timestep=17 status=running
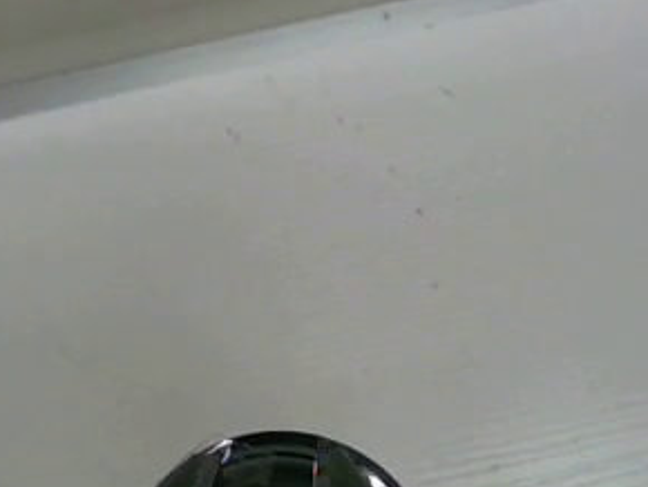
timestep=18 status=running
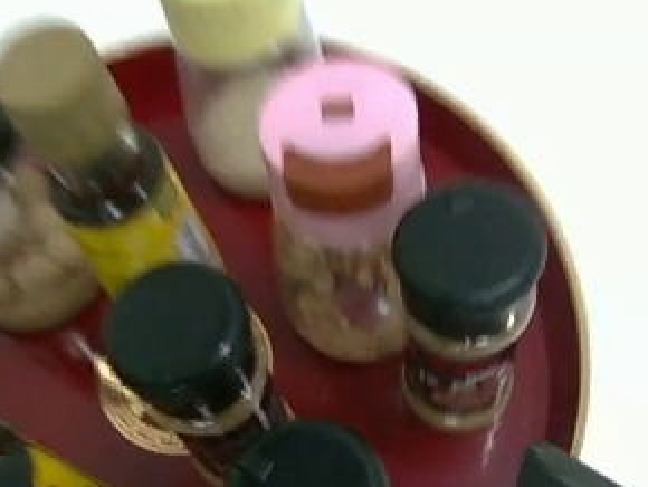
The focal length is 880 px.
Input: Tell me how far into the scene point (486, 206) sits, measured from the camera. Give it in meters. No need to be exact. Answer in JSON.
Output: {"result_m": 0.24}
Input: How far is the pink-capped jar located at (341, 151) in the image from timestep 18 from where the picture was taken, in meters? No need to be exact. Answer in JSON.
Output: {"result_m": 0.25}
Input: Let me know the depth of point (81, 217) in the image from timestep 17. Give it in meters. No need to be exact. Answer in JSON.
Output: {"result_m": 0.36}
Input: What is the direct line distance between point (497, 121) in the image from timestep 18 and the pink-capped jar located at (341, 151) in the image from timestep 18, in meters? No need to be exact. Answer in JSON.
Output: {"result_m": 0.16}
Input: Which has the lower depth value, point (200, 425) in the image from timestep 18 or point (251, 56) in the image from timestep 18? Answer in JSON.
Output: {"result": "point (200, 425) in the image from timestep 18"}
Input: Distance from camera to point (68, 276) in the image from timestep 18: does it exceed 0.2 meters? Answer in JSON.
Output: {"result": true}
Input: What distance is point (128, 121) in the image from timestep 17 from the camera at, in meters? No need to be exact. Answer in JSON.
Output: {"result_m": 0.38}
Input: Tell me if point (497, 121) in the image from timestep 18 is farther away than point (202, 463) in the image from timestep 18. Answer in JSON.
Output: {"result": true}
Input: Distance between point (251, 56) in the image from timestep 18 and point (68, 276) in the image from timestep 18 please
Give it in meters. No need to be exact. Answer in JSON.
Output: {"result_m": 0.11}
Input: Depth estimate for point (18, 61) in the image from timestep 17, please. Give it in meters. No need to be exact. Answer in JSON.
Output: {"result_m": 0.39}
